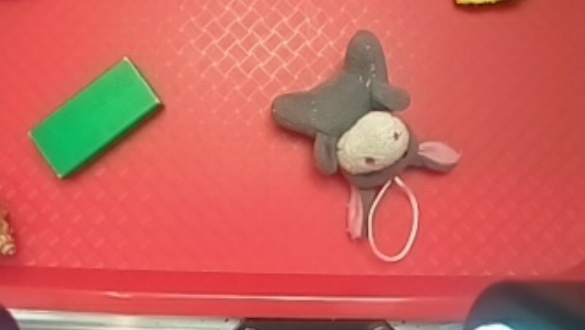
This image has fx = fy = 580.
Prompt: Is the green block's width under 0.06 meters?
Response: yes

Prompt: How big is the green block along its longest side? Give it in m. A rough figure will do. Answer in a sentence.
Response: Physically, the green block is about 0.06 meters in length.

Prompt: The green block — depth? Give it in m. A rough figure will do. Answer in a sentence.
Response: The photo places the green block at a depth of 0.29 meters.

